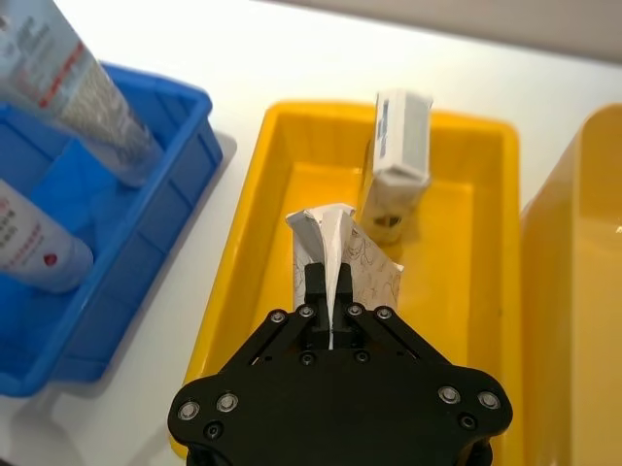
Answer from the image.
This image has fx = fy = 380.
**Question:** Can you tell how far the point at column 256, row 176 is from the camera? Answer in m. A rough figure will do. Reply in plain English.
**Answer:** The point at column 256, row 176 is at a depth of 0.27 meters.

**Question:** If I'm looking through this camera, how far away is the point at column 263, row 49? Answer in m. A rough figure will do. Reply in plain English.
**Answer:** The point at column 263, row 49 lies at roughly 0.42 meters from the camera.

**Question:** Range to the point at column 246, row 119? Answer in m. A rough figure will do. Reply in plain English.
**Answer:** The point at column 246, row 119 has a depth from the camera of 0.38 meters.

